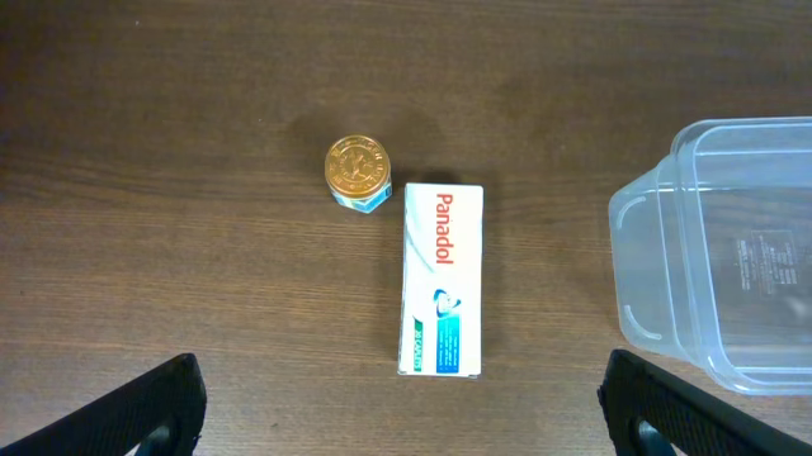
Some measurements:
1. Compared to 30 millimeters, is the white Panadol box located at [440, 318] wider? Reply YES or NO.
YES
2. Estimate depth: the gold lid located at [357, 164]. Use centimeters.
24.9
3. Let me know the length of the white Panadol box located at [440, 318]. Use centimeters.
11.8
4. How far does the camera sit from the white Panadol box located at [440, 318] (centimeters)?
25.4
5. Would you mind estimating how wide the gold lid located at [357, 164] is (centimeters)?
3.9
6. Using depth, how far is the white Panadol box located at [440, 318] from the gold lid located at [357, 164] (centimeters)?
10.7
